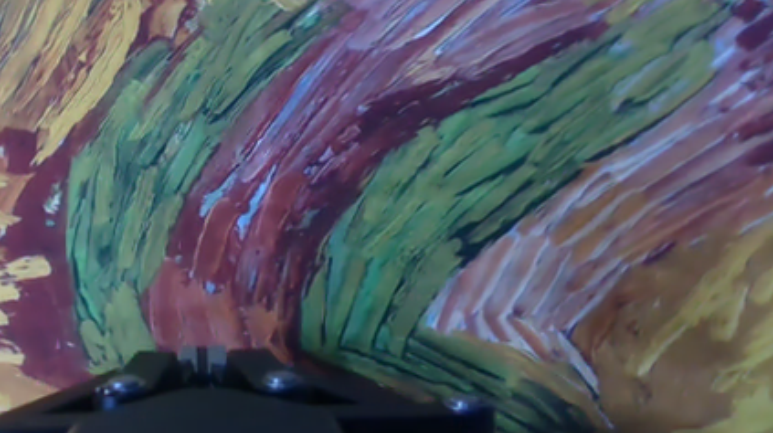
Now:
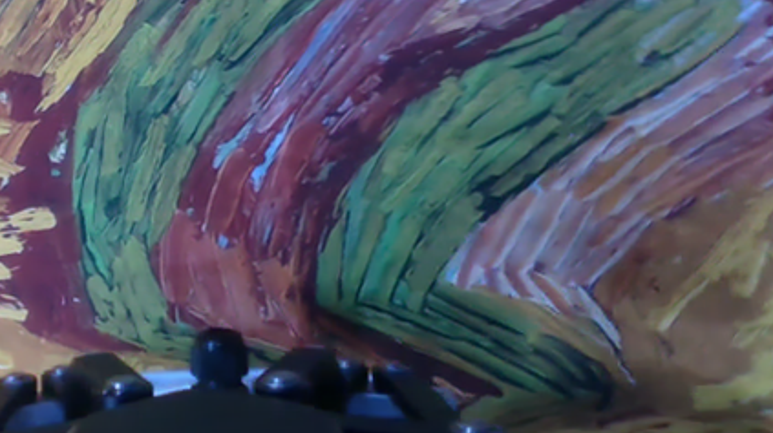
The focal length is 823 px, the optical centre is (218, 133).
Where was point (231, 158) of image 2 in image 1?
[216, 206]
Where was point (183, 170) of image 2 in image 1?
[171, 219]
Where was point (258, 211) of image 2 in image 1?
[243, 257]
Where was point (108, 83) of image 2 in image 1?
[99, 137]
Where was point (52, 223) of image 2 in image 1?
[47, 271]
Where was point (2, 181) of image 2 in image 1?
[0, 232]
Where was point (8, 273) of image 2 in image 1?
[5, 319]
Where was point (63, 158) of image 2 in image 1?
[57, 208]
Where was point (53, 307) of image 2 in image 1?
[48, 352]
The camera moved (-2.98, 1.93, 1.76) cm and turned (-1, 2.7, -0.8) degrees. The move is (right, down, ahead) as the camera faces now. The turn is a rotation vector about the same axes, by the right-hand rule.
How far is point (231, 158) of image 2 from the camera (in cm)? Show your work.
Same point in image 1: (216, 206)
Lens distortion: small
With the camera's turn undone = (216, 206) rotated by (1, -2.7, 0.8) degrees = (176, 191)
Disparity in x = 176 − 231 = -55 px
Pixels from centre = 176 − 218 = -42 px
Depth = (focal length × move right − pixels from centre × move ahead) / disparity = (823 × (-2.98) − (-42) × 1.76) / (-55) = (-2452.54 − (-73.92)) / (-55) = -2378.62 / (-55) = 43.2 cm
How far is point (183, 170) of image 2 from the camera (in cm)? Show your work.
Same point in image 1: (171, 219)
Lens distortion: small
With the camera's turn undone = (171, 219) rotated by (1, -2.7, 0.8) degrees = (131, 204)
Disparity in x = 131 − 183 = -52 px
Pixels from centre = 131 − 218 = -87 px
Depth = (focal length × move right − pixels from centre × move ahead) / disparity = (823 × (-2.98) − (-87) × 1.76) / (-52) = (-2452.54 − (-153.12)) / (-52) = -2299.42 / (-52) = 44.2 cm
